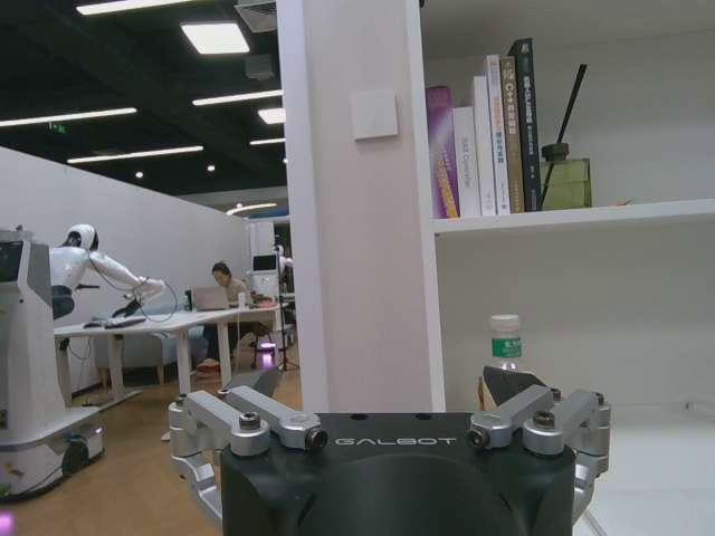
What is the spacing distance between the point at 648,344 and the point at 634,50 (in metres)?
0.535

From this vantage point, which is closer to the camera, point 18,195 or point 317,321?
point 317,321

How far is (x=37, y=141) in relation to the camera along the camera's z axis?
6358 millimetres

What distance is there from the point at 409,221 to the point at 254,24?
13.791 feet

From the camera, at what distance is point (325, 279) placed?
34.23 inches

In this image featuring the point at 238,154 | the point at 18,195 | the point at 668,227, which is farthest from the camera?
the point at 238,154

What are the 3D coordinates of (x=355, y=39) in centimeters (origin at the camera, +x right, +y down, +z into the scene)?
(-0.4, -45.8, 85.1)

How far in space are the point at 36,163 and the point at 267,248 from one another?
9.500 ft

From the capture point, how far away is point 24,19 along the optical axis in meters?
3.903

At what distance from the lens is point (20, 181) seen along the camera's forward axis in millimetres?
3375

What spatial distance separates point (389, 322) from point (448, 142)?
360 millimetres

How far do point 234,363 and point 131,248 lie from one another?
5.225 feet

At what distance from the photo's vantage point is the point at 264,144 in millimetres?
6489

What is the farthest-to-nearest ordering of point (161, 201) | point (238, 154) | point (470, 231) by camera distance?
point (238, 154) > point (161, 201) > point (470, 231)

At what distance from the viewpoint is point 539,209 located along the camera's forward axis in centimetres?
63.7

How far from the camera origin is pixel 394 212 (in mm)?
849

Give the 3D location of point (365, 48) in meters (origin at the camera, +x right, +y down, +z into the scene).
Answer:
(0.015, -0.439, 0.849)

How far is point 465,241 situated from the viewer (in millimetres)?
825

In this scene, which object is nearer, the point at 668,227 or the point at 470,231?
the point at 470,231

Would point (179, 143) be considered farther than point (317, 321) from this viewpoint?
Yes

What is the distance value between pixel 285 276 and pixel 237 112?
2.948 m

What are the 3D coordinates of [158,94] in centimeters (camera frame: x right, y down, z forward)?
(-249.9, -225.3, 546.1)

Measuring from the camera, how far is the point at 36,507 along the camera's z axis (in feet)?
6.639
